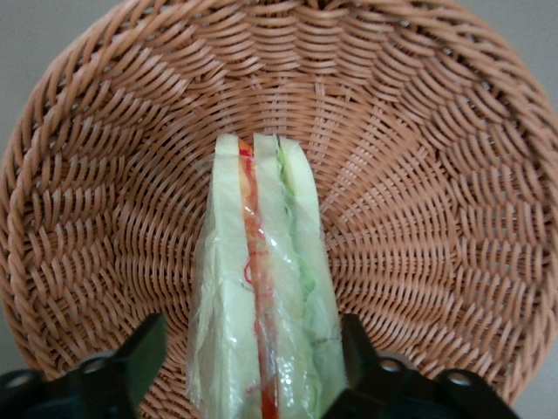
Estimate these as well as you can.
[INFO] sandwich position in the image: (262, 298)
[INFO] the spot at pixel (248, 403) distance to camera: 10.8cm.
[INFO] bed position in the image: Can't see any bed.
